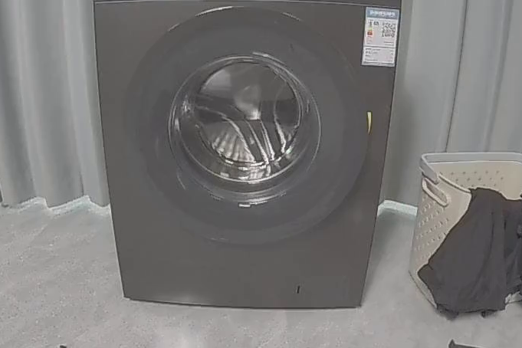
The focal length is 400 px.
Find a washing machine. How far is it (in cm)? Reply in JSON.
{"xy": [247, 53], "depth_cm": 74.0}
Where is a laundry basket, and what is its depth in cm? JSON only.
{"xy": [507, 172], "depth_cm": 105.0}
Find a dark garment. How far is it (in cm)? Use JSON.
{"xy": [507, 245], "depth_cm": 80.0}
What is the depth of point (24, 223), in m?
1.31
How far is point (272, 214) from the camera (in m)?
0.82
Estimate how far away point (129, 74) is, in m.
0.76
